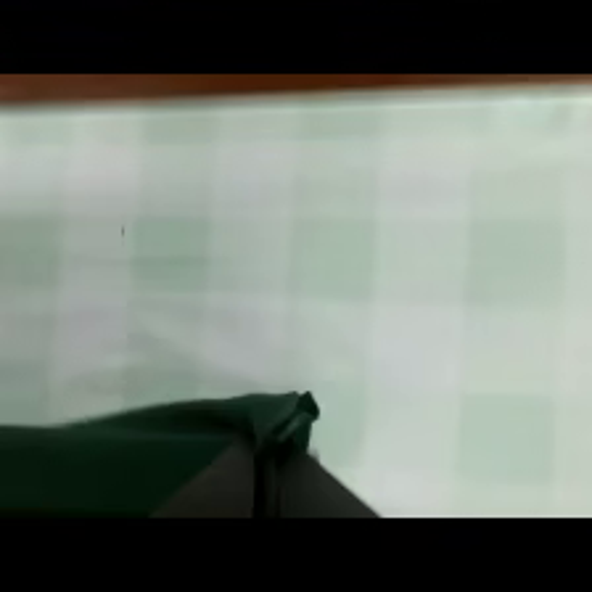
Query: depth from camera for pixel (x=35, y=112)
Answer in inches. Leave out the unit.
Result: 12.6
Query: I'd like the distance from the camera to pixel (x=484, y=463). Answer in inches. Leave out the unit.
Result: 10.3
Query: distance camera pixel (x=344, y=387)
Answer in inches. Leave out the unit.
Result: 10.9
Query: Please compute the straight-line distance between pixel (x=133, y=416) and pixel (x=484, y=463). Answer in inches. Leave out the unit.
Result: 6.5
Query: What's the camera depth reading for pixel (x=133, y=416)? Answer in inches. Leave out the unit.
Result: 11.8
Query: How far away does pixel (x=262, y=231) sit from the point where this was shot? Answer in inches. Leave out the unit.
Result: 11.3
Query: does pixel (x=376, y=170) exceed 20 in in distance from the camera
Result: No.
